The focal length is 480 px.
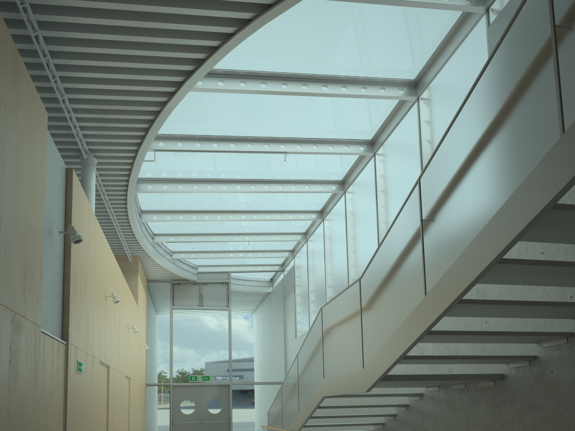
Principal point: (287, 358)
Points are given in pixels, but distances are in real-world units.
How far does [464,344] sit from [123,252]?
9.97m

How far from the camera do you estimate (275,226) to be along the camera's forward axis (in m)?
13.1

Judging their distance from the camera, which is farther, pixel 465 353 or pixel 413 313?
pixel 465 353

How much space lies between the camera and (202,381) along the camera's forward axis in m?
16.2

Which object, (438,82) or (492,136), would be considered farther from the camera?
(438,82)

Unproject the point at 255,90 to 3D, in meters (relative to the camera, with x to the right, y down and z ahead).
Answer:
(-0.45, -3.74, 6.67)

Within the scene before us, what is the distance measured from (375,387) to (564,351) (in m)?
2.56

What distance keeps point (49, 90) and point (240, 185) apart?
15.1 feet

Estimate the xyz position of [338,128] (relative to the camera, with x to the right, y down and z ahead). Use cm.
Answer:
(89, -400, 831)

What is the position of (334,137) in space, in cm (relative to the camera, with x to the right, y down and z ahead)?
(85, -398, 858)

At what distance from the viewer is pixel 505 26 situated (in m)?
5.20

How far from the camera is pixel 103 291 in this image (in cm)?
763

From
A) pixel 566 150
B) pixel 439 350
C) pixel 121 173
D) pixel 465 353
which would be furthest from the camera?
pixel 121 173

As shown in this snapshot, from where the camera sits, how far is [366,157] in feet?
30.3

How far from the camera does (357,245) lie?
9.77 meters

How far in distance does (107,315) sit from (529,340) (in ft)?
21.0

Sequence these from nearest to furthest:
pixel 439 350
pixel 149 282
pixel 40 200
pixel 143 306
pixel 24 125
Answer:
pixel 24 125 → pixel 40 200 → pixel 439 350 → pixel 143 306 → pixel 149 282

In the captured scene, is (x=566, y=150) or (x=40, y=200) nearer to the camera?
(x=566, y=150)

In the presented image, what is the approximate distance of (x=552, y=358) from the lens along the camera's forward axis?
4.54 meters

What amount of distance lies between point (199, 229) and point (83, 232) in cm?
692

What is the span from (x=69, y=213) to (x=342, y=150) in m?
5.24

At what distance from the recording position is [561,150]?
239 cm

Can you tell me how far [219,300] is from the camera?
54.7ft
